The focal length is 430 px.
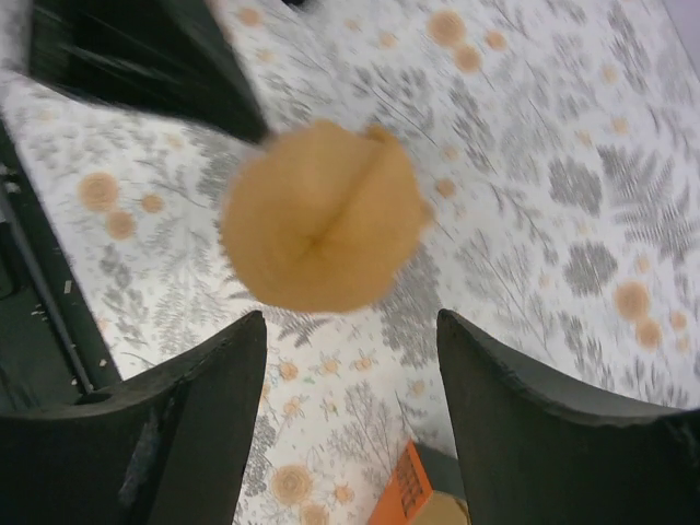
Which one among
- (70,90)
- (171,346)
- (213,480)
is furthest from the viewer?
(171,346)

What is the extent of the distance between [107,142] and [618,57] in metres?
0.558

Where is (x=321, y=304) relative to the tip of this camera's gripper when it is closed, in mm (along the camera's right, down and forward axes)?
(-16, 0, 77)

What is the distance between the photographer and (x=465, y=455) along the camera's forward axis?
0.374 feet

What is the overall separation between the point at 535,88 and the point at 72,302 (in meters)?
0.541

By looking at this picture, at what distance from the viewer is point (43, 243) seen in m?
0.439

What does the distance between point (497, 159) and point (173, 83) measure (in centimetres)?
37.9

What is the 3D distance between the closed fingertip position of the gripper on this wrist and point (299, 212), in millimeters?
89

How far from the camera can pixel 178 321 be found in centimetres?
43.5

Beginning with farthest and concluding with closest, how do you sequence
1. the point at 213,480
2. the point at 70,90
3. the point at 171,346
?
the point at 171,346
the point at 70,90
the point at 213,480

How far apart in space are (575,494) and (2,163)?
1.850ft

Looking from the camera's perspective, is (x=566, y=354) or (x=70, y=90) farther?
(x=566, y=354)

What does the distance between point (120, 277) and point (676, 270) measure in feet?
1.949

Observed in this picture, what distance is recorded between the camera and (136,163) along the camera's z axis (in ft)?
1.435

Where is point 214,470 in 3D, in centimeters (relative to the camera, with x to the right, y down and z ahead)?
(-3.1, 4.6, 9.5)

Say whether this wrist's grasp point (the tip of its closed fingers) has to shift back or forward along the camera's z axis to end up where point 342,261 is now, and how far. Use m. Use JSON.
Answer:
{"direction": "forward", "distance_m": 0.076}

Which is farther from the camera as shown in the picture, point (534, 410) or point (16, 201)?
point (16, 201)

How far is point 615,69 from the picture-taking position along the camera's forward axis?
1.542 feet

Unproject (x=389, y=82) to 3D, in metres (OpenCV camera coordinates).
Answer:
(0.038, -0.197, 0.455)

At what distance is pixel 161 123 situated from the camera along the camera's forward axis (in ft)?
1.446

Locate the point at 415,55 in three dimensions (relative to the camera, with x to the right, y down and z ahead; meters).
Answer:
(0.065, -0.228, 0.458)

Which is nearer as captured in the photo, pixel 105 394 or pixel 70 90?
pixel 105 394

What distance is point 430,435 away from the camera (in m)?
0.446

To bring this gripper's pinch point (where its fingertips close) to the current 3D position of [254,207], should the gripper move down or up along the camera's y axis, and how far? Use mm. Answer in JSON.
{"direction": "up", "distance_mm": 50}

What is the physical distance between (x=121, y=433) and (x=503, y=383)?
66 millimetres

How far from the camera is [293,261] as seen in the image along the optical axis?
22.4 cm

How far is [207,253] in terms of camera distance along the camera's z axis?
1.440 ft
